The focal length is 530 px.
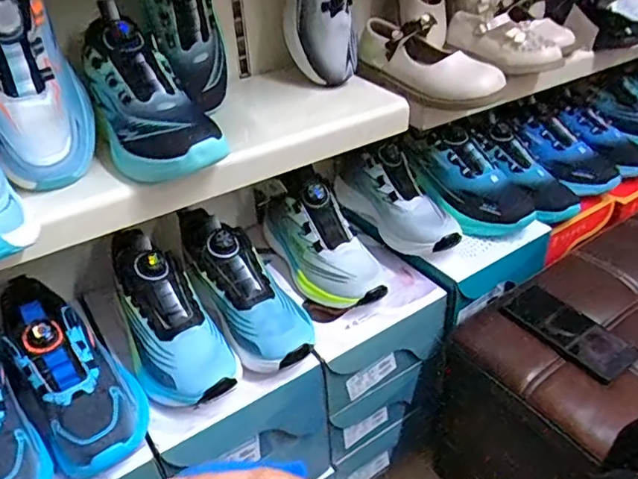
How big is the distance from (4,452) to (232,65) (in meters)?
0.533

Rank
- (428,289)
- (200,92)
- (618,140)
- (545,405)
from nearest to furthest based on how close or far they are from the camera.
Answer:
(200,92) → (545,405) → (428,289) → (618,140)

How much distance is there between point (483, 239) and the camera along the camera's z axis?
2.568 ft

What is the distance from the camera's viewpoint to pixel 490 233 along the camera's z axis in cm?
77.9

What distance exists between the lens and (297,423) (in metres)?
0.774

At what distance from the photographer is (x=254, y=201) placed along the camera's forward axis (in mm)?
863

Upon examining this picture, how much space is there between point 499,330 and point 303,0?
19.55 inches

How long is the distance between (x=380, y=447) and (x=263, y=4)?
680 millimetres

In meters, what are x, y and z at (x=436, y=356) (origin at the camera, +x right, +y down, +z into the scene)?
(0.168, 0.167, 0.767)

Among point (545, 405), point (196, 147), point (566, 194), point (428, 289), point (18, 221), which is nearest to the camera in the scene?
point (18, 221)

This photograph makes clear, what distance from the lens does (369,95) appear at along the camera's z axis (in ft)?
2.288

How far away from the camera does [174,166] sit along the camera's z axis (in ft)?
1.593

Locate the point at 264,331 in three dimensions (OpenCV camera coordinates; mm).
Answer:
(-61, 104, 604)

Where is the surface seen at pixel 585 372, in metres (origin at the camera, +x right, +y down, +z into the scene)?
(0.326, 0.163, 0.654)

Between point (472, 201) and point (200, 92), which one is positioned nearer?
point (200, 92)

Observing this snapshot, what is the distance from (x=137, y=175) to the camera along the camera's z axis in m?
0.515

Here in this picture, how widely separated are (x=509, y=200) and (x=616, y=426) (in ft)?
1.108

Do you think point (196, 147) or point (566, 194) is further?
point (566, 194)

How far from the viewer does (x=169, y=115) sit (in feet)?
1.638

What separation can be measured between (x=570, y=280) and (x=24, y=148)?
752 mm

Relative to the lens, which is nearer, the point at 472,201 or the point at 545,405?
the point at 545,405

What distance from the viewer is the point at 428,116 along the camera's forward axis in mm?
726

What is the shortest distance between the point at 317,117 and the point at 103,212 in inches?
13.47
